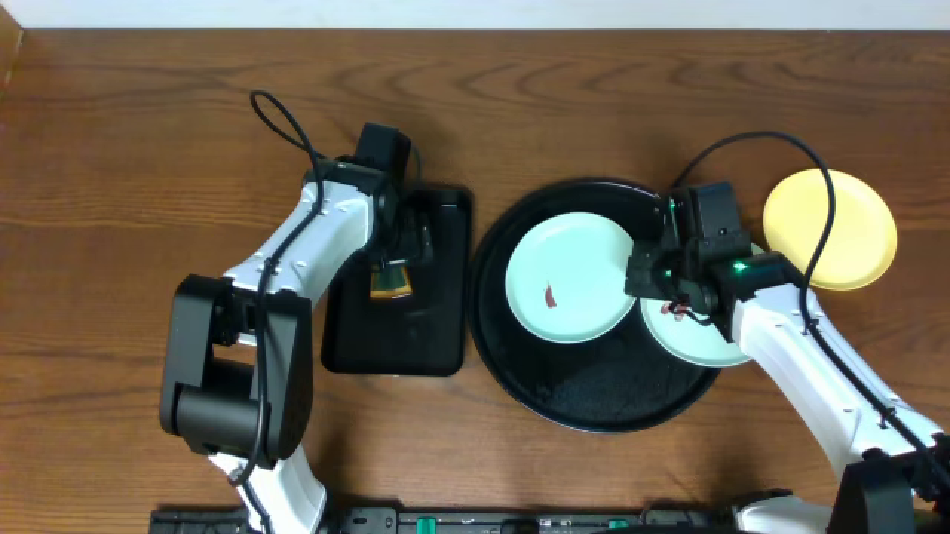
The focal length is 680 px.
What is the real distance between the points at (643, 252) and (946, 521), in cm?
38.6
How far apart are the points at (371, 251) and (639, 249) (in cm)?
30.7
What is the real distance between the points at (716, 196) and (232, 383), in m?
0.458
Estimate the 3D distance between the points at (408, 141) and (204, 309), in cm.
35.5
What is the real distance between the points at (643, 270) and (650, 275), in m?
0.010
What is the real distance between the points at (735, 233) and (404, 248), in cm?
38.1
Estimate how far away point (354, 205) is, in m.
0.613
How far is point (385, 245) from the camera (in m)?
0.790
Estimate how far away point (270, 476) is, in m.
0.546
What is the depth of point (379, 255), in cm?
82.3
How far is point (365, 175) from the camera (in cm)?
65.6
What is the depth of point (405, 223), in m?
0.835
